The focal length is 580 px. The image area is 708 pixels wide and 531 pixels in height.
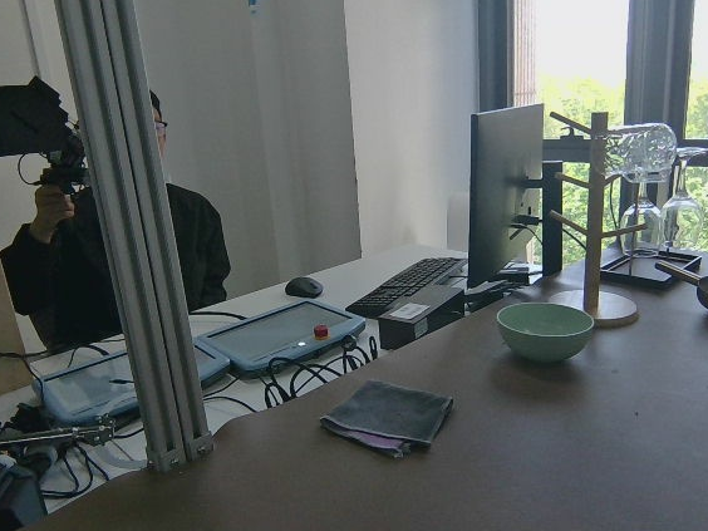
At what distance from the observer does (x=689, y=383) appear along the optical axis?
2.478 feet

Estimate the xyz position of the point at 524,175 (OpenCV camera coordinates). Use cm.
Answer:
(36.6, -19.4, 126.5)

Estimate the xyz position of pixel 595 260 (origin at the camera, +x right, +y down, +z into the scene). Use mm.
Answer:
(407, -8, 988)

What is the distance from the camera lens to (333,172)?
263.9 cm

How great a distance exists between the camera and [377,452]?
0.647 meters

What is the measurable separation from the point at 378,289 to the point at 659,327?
0.685 m

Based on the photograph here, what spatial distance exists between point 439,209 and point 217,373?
218.4cm

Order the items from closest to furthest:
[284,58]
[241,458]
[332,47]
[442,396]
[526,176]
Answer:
[241,458]
[442,396]
[526,176]
[332,47]
[284,58]

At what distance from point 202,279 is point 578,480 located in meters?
1.394

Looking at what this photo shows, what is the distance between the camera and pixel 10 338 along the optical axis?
1.101 meters

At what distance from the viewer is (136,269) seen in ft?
1.887

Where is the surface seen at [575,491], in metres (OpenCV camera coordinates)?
(0.217, 0.222, 0.567)

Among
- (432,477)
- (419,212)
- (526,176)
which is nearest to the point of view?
(432,477)

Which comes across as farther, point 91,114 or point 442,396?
point 442,396

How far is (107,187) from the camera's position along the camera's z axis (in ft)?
1.797

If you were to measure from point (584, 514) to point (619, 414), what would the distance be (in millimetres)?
196

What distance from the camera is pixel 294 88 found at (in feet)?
8.713

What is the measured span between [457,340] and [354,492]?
400 millimetres

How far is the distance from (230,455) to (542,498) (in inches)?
13.27

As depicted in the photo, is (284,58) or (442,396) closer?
(442,396)

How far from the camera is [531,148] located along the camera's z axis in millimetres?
1293

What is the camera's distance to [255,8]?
2.548 meters

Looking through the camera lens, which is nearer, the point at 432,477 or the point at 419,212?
the point at 432,477
